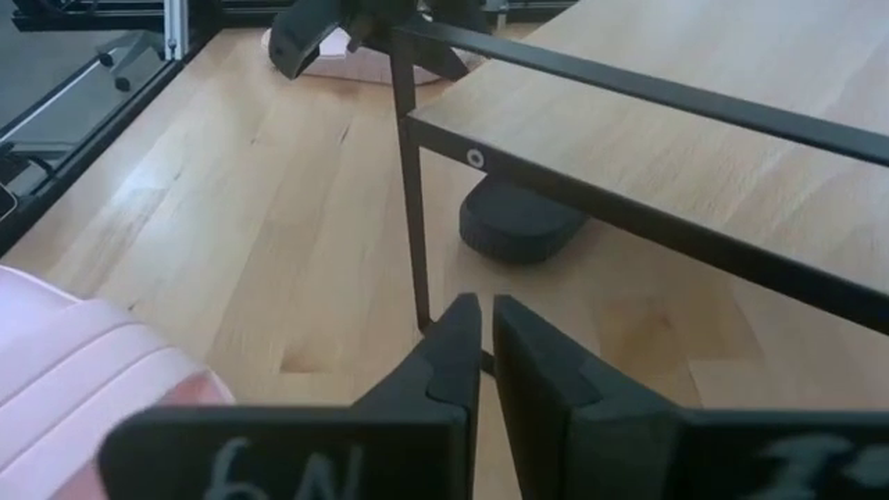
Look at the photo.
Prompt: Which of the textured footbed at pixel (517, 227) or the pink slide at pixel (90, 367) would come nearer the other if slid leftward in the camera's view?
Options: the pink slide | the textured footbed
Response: the textured footbed

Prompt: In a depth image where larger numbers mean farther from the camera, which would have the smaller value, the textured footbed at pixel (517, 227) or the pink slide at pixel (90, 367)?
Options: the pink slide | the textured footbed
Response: the pink slide

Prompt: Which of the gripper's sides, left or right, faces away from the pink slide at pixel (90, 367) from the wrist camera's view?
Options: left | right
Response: right

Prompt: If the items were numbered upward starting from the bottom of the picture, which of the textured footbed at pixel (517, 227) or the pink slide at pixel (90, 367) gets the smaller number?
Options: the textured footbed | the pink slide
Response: the pink slide

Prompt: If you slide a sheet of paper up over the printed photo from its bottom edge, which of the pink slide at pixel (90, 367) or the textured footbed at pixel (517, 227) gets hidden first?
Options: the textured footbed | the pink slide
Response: the pink slide

